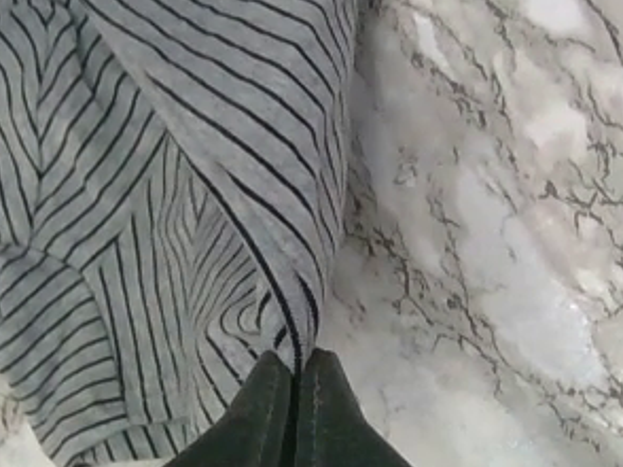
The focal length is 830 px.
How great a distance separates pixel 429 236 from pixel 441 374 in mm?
43

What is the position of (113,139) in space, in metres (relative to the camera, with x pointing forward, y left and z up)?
(0.255, 0.060, 0.028)

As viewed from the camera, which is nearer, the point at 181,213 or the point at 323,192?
the point at 323,192

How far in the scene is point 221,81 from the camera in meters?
0.202

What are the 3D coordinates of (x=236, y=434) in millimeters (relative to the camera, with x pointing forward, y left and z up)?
(102, 9, -25)

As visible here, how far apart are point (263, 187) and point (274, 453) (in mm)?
92

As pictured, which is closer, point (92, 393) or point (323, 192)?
point (323, 192)

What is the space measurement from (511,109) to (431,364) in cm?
8.0

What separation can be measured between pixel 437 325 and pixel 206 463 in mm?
168

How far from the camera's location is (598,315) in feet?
0.803

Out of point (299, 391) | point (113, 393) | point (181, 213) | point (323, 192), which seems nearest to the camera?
point (299, 391)

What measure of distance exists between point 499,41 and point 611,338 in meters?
0.094

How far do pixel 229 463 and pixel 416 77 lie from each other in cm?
17.4

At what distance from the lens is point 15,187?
26.2 cm

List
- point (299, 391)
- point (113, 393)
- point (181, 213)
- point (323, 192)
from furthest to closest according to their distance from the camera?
point (113, 393)
point (181, 213)
point (323, 192)
point (299, 391)

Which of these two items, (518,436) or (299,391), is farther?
(518,436)

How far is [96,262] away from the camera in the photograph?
0.259 meters

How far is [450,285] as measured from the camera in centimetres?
25.1

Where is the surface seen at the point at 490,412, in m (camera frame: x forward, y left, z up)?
(0.253, -0.055, -0.055)

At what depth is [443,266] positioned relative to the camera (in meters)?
0.251

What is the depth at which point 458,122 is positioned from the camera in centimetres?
24.6

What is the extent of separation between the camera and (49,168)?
260 millimetres

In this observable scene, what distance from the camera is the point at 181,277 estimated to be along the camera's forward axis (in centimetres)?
23.8
